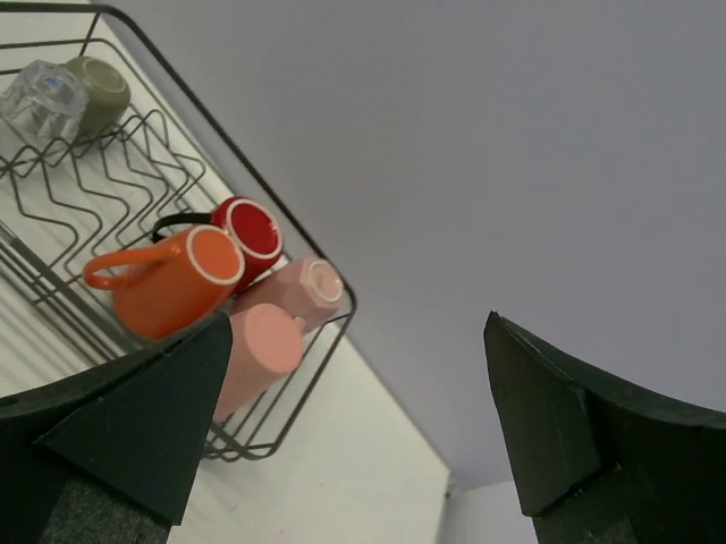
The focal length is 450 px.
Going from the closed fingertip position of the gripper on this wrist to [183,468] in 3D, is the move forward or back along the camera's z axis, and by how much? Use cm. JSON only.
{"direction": "back", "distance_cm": 3.5}

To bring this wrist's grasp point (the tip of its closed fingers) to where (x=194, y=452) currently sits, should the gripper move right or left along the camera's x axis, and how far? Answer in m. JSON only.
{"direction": "left", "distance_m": 0.043}

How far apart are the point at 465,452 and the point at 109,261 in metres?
0.581

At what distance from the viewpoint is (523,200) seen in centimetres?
50.0

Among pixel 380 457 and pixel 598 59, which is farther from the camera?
pixel 380 457

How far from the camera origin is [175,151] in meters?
0.575

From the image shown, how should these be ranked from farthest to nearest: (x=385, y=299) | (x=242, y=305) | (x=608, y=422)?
(x=385, y=299) > (x=242, y=305) > (x=608, y=422)

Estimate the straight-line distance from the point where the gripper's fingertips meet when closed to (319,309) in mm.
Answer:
310

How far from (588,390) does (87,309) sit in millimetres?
315

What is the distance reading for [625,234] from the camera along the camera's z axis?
0.478 metres

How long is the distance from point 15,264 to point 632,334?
2.080ft

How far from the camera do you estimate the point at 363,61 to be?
0.495 metres

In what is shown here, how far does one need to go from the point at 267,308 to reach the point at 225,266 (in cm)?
5.8

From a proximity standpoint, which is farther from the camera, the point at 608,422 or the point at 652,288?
the point at 652,288

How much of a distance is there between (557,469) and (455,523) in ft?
2.299

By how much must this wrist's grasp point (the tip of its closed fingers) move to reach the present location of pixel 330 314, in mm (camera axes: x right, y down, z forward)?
(-39, 29, 325)

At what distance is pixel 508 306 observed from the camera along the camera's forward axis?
565mm

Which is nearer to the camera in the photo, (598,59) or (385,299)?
(598,59)

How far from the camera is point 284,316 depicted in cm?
37.7

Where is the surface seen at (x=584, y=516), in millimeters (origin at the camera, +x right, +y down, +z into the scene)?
(38, 45, 80)

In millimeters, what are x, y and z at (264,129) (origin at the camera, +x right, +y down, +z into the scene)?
(-139, -181, 577)

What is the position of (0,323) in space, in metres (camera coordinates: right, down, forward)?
(-0.294, 0.043, 0.350)

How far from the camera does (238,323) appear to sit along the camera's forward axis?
34.5 cm

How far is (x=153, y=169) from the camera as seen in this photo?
1.756 feet

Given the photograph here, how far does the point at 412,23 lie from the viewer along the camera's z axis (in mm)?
461

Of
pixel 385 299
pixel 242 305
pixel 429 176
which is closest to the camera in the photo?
pixel 242 305

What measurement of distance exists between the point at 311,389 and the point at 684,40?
1.505 feet
